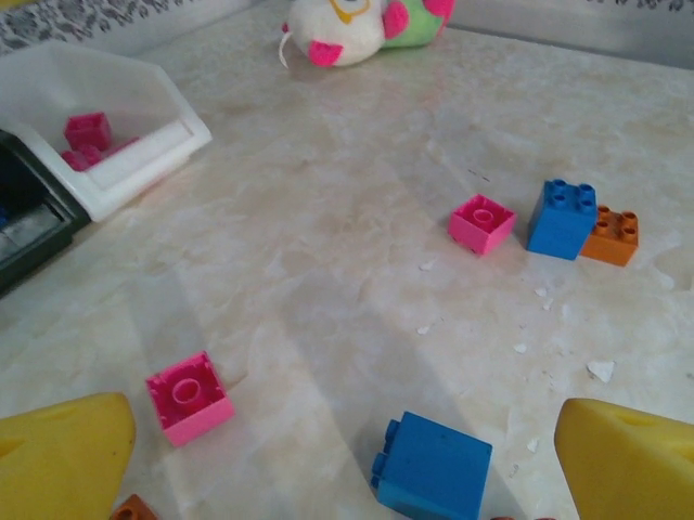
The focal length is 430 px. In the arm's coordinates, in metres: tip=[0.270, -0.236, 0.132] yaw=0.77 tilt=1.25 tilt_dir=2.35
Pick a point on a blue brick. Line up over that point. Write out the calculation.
Blue brick: at (434, 475)
Going straight down, the gripper lands: below the picture
Error right in the picture ≈ 0.035 m
Error up in the picture ≈ 0.019 m
Picture right, in the arm's axes = (cos(yaw), sin(yaw)) = (cos(0.77), sin(0.77)) = (0.718, 0.696)
Picture up, in the arm's axes = (-sin(yaw), cos(yaw)) = (-0.696, 0.718)
Move = error right · picture right + error up · picture up = 0.035 · (0.718, 0.696) + 0.019 · (-0.696, 0.718) = (0.012, 0.038) m
Goal = tip + move = (0.270, -0.236) + (0.012, 0.038) = (0.282, -0.198) m
Distance to move = √(0.012² + 0.038²) = 0.040 m
Lined up to begin with (within 0.02 m)? 0.040 ≥ 0.02, so no
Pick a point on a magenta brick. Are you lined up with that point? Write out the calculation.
Magenta brick: at (190, 395)
Going straight down, the gripper lands: below the picture
Error right in the picture ≈ -0.077 m
Error up in the picture ≈ 0.061 m
Picture right, in the arm's axes = (cos(yaw), sin(yaw)) = (cos(0.77), sin(0.77)) = (0.718, 0.696)
Picture up, in the arm's axes = (-sin(yaw), cos(yaw)) = (-0.696, 0.718)
Move = error right · picture right + error up · picture up = -0.077 · (0.718, 0.696) + 0.061 · (-0.696, 0.718) = (-0.098, -0.010) m
Goal = tip + move = (0.270, -0.236) + (-0.098, -0.010) = (0.172, -0.246) m
Distance to move = √((-0.098)² + (-0.010)²) = 0.099 m
Lined up (within 0.02 m)? 0.099 ≥ 0.02, so no
